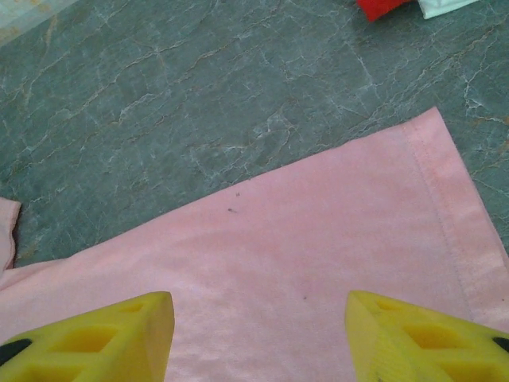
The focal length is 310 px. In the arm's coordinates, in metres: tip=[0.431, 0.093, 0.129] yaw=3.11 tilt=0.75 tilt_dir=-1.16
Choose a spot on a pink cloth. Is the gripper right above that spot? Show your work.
Pink cloth: at (380, 214)
Where the gripper would land: (323, 279)
Gap right in the image ≈ 0.036 m
Gap up in the image ≈ 0.039 m
Image right, in the arm's axes = (cos(yaw), sin(yaw)) = (cos(3.11), sin(3.11)) = (-1.000, 0.032)
Image up, in the arm's axes = (-sin(yaw), cos(yaw)) = (-0.032, -1.000)
Move = gap right × image right + gap up × image up = 0.036 × (-1.000, 0.032) + 0.039 × (-0.032, -1.000) = (-0.037, -0.038) m
New position = tip + move = (0.431, 0.093) + (-0.037, -0.038) = (0.394, 0.055) m
Length of the move = √((-0.037)² + (-0.038)²) = 0.053 m
Lined up (within 0.02 m)? 0.053 ≥ 0.02, so no
